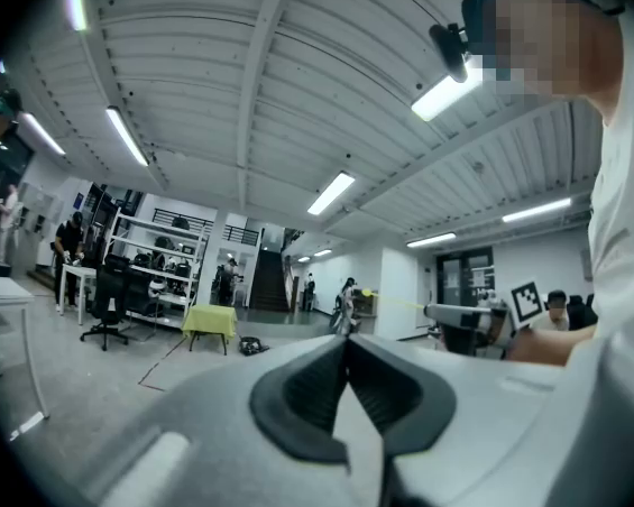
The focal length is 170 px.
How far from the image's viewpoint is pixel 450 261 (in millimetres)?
4123

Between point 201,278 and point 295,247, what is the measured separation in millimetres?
2602

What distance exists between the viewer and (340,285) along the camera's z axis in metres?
4.629

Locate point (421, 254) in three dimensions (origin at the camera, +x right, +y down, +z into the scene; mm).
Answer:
(3106, 18, 4483)

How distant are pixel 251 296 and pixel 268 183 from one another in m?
3.152

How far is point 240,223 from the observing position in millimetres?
4997

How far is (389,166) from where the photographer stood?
2.369 meters

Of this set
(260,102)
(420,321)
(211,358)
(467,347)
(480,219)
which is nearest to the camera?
(467,347)

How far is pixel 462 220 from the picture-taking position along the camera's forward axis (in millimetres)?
3120

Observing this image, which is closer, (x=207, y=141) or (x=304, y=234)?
(x=207, y=141)

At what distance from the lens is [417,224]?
3.848 m

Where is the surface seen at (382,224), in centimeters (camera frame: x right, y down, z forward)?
(163.2, -73.0, 402.5)

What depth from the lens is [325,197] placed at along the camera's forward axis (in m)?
2.710

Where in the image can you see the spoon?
[395, 300]

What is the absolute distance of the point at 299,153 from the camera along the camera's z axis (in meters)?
2.383

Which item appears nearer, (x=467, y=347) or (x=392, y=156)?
(x=467, y=347)

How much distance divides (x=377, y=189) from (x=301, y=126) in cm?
166.3

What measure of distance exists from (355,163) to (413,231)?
2772mm
